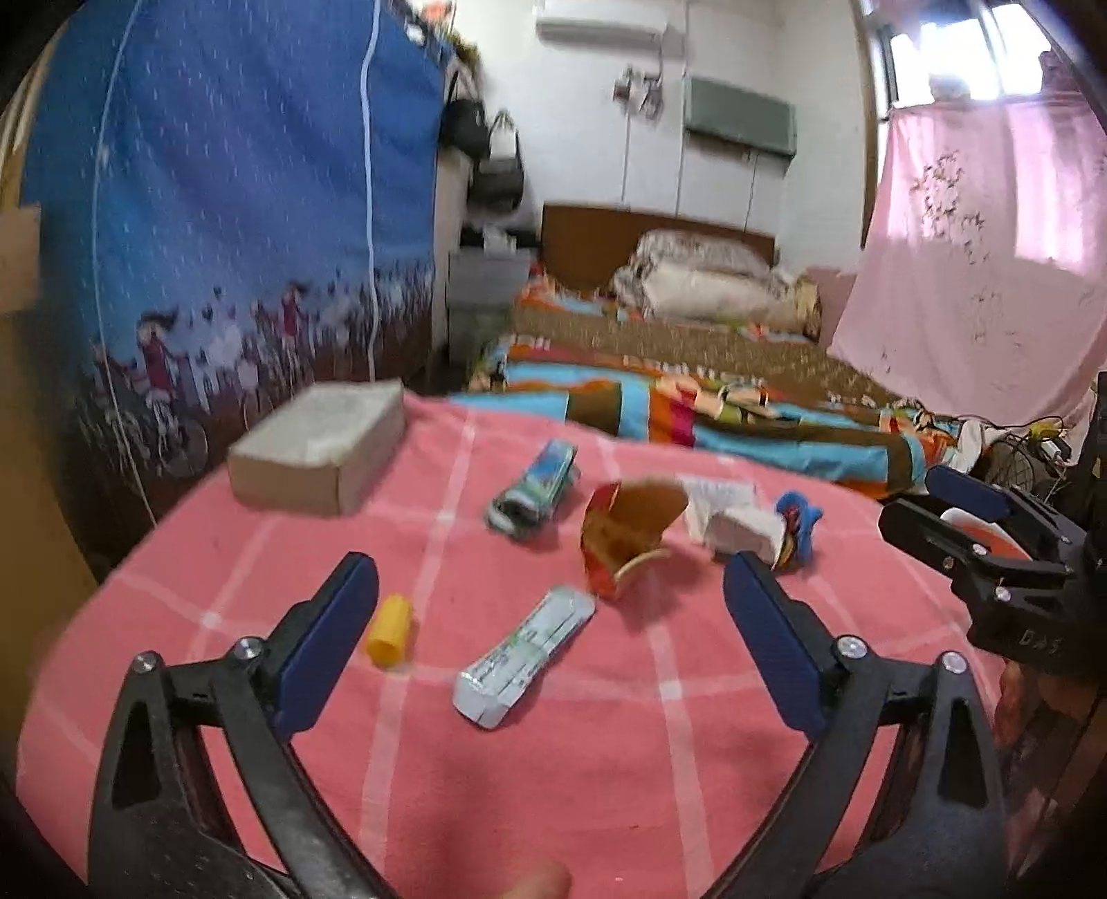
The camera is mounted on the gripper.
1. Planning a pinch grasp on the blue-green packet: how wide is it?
2.8 centimeters.
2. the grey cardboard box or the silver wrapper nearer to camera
The silver wrapper.
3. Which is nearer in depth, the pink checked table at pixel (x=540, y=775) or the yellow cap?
The pink checked table.
